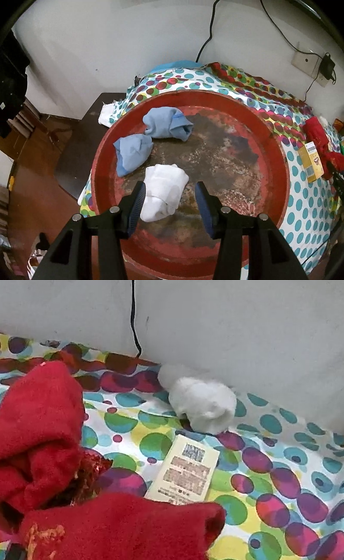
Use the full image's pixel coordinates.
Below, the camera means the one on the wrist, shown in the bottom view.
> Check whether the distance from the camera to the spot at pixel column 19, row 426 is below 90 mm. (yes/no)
No.
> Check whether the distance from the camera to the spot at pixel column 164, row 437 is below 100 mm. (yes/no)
No.
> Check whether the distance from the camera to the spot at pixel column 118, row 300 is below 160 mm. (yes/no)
No.
